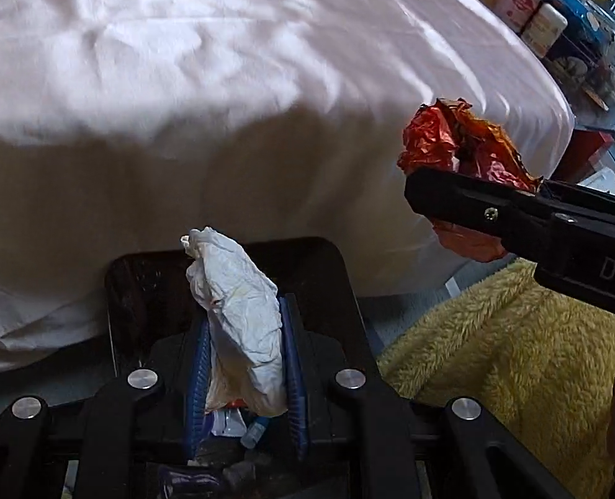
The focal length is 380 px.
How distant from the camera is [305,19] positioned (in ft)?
0.688

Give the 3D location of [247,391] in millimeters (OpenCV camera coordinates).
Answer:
(-14, 36, 91)

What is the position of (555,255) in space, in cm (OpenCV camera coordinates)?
(6.6, 0.3, 8.6)

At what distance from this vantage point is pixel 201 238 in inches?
4.31

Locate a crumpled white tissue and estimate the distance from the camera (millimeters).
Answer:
(238,314), 95 millimeters

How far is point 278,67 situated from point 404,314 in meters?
0.516

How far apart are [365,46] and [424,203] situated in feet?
0.458

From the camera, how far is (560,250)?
0.275 ft

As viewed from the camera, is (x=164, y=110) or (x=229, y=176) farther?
(x=229, y=176)

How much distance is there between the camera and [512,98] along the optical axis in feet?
0.926

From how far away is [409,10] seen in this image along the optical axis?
297mm

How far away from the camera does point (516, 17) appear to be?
448 millimetres

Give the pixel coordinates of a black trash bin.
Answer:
(136, 295)

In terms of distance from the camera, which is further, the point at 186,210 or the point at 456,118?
the point at 186,210

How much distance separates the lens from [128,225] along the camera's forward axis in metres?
0.195

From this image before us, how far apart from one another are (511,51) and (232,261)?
0.443 m

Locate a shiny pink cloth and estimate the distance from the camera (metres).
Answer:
(122, 59), 0.136 metres

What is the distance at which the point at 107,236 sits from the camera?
19.6 cm
